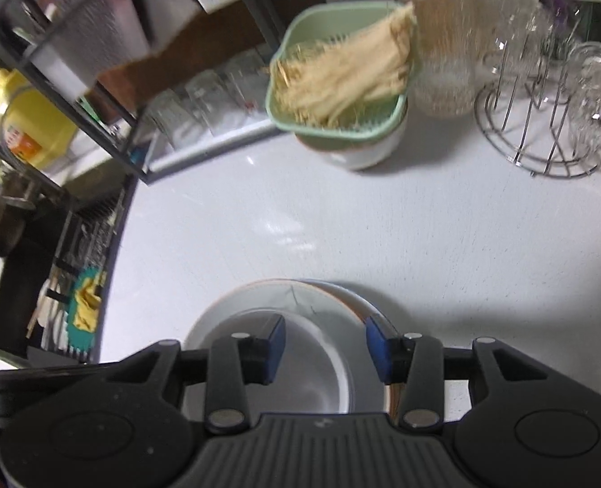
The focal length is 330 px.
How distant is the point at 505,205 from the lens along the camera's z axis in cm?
27.0

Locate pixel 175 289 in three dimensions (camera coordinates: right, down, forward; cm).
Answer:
(-15.0, 5.4, 37.5)

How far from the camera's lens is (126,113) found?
0.446 meters

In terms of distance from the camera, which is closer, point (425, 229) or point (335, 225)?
point (425, 229)

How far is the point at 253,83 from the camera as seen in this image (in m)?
0.407

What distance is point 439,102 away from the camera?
1.064 ft

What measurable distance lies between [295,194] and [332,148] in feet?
0.312

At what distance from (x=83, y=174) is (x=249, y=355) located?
29.91 inches

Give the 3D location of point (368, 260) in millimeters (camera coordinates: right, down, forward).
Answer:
(62, 15, 302)

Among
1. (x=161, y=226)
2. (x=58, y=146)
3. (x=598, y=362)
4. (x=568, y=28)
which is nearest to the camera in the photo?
(x=598, y=362)

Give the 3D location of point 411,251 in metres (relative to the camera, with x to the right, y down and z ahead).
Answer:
(0.101, 0.007, 0.289)

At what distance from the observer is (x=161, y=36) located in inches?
11.57

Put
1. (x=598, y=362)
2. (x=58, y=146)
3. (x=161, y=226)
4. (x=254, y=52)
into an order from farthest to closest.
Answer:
(x=58, y=146), (x=161, y=226), (x=254, y=52), (x=598, y=362)

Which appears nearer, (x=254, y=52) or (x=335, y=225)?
(x=335, y=225)

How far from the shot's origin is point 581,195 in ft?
0.785

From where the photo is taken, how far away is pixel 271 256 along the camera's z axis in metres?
0.344

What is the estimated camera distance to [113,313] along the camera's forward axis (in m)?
0.404

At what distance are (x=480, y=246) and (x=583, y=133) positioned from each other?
149 mm

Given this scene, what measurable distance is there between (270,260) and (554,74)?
0.411 metres

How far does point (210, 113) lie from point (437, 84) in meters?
0.315

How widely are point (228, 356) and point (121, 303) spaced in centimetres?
40.1

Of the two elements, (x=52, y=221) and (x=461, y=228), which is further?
(x=52, y=221)

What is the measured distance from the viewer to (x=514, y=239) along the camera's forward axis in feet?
0.833
